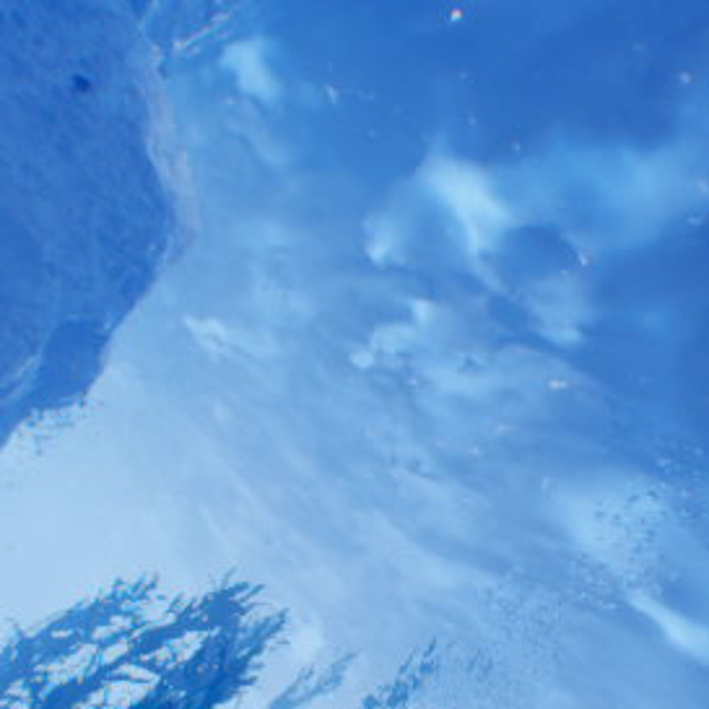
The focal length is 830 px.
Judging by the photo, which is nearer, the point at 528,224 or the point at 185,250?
the point at 528,224

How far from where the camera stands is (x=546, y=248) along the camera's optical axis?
12809mm

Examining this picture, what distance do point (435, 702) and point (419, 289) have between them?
50.0ft

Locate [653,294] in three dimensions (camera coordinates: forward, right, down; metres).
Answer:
(11.58, 4.16, -0.75)

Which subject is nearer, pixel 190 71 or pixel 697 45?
pixel 697 45

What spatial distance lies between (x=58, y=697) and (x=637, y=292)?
9269 mm

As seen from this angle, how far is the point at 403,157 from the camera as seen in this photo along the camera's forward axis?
1449 cm

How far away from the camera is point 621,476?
13.6 metres

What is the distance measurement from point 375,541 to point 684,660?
32.3 ft

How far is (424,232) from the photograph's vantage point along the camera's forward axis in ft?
48.9

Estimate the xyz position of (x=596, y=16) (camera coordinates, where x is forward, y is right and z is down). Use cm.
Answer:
(1068, 292, -382)

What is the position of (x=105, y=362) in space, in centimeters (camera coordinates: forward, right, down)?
(1432, -398, 29)

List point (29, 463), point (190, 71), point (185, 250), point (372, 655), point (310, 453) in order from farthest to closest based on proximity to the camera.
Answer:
point (29, 463), point (372, 655), point (310, 453), point (190, 71), point (185, 250)

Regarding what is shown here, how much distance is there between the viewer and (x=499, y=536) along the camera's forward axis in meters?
17.4

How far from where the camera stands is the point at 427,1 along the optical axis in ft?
41.7

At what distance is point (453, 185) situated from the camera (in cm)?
1385

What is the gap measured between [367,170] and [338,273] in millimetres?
2748

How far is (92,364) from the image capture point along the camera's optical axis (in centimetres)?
1401

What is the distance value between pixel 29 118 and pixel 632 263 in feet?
26.7

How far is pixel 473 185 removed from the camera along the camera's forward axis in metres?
13.5

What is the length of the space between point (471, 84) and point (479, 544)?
9.72 meters

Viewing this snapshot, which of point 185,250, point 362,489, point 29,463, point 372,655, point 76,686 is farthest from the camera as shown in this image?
point 29,463

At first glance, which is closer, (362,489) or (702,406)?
(702,406)
